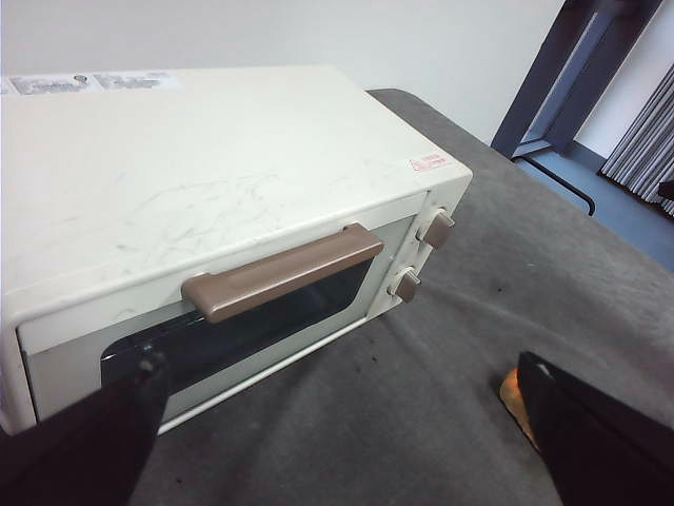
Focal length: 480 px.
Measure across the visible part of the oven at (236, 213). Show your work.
True size ≈ 28.7 cm
Endpoints: (236, 70), (236, 393)
Apparent size = 393 − 70 = 323 px
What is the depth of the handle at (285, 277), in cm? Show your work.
True size ≈ 2.5 cm
Endpoints: (277, 253), (290, 292)
Apparent size = √((290 − 277)² + (292 − 253)²) = 41 px
Distance = focal length × true size ÷ apparent size = 480 × 2.5 ÷ 41 = 29.3 cm
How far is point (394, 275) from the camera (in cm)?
47.1
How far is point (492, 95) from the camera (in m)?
1.543
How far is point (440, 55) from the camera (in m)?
1.215
